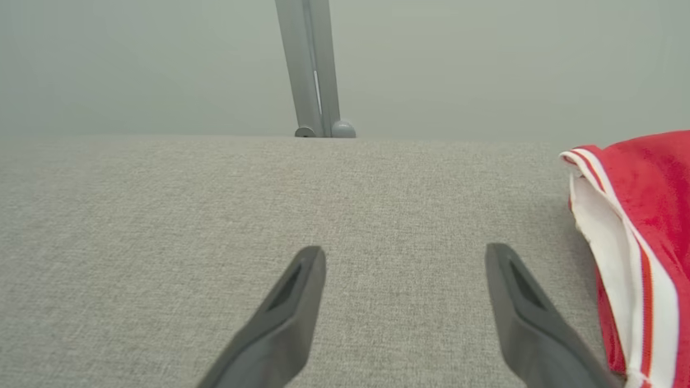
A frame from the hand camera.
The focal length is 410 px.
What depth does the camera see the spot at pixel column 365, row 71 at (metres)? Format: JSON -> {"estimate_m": 0.649}
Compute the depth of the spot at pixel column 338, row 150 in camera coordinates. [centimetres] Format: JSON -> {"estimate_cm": 36.0}
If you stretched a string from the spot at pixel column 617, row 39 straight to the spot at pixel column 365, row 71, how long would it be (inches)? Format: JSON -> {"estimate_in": 14.4}
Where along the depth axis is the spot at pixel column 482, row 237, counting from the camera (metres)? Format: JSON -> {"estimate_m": 0.238}
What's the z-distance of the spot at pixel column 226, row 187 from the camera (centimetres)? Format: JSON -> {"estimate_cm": 30.7}
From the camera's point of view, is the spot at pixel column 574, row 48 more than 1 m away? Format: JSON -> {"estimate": false}
